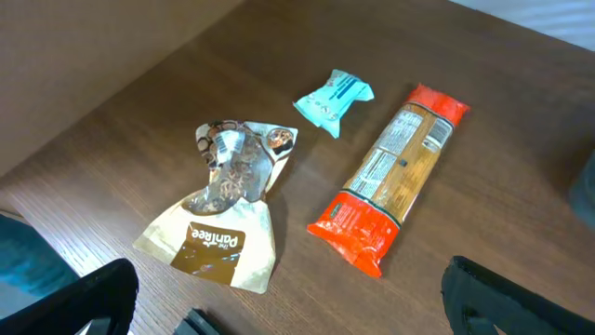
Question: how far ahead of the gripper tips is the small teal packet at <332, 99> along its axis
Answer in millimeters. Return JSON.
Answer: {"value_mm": 366}

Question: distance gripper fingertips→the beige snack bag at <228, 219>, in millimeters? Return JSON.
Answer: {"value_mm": 277}

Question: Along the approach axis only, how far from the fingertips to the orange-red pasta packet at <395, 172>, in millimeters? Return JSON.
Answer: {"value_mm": 277}

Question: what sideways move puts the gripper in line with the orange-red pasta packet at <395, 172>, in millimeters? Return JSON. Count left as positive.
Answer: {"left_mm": -125}

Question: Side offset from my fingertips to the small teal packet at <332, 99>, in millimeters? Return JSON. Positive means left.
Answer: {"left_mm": -49}

